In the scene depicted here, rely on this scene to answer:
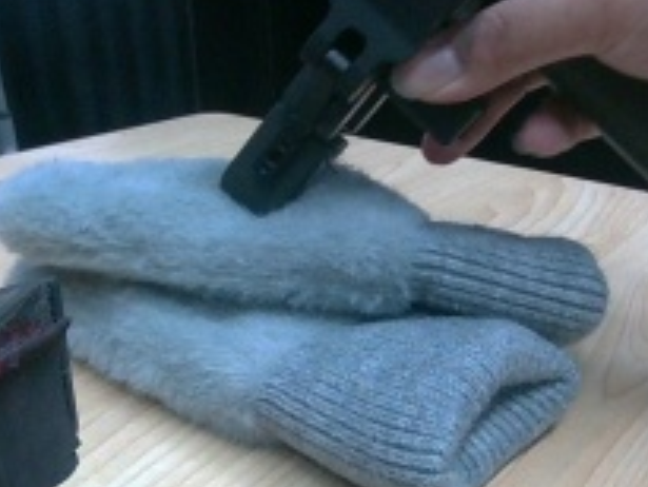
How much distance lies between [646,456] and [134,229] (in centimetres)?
17.5

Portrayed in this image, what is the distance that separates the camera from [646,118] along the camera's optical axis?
19.5 centimetres

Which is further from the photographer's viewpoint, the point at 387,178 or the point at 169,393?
the point at 387,178

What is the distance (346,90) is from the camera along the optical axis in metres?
0.201

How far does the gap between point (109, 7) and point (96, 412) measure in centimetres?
141.6

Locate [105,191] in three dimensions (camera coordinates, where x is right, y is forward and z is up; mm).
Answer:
(-74, 238, 17)

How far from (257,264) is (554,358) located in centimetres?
9.7

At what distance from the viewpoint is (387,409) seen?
173mm

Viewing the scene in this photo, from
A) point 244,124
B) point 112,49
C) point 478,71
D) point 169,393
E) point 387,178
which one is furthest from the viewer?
point 112,49

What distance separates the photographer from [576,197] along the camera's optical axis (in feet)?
1.403

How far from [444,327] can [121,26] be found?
57.54 inches

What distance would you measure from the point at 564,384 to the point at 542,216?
0.670ft

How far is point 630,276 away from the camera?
31.7cm

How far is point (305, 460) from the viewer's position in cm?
20.2

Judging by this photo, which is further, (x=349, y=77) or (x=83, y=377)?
(x=83, y=377)

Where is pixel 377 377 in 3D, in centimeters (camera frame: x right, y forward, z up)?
(1.5, 18.2, -3.6)

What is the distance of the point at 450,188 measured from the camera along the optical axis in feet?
1.471

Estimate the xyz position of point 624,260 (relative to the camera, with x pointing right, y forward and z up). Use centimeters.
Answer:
(14.9, 33.6, -0.9)

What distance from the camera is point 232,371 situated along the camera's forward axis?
0.680 ft

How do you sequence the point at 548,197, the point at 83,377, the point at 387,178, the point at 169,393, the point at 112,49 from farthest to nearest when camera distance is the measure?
the point at 112,49 > the point at 387,178 > the point at 548,197 > the point at 83,377 > the point at 169,393

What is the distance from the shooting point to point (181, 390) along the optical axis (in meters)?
0.217

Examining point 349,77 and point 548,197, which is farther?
point 548,197

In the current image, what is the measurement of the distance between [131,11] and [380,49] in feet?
4.688
